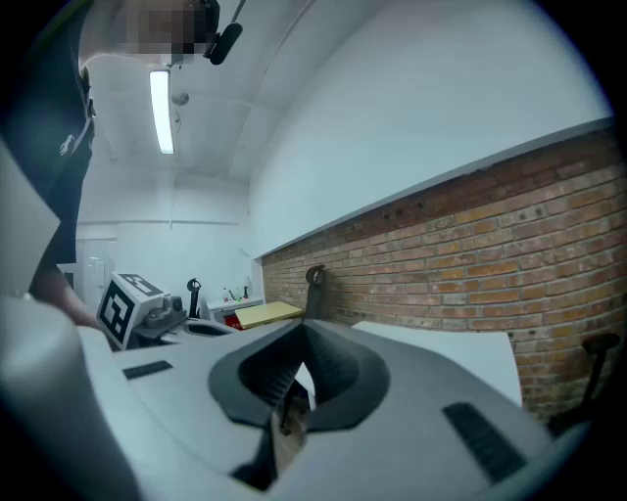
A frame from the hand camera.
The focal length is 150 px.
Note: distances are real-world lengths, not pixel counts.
* **the point at (185, 167) to the point at (257, 297) dist:** 250 cm
* **depth reading for the point at (223, 222):** 219 cm
* **depth to the point at (315, 119):** 101 cm
* **distance camera to the point at (377, 173):** 65 cm
